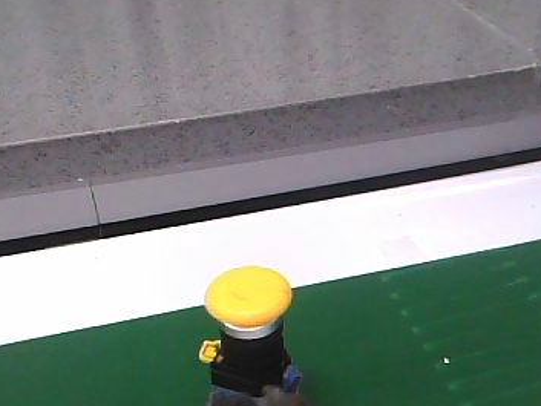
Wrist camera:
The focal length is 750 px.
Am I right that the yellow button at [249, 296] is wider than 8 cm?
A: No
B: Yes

A

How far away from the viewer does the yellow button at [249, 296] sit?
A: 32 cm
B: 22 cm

A

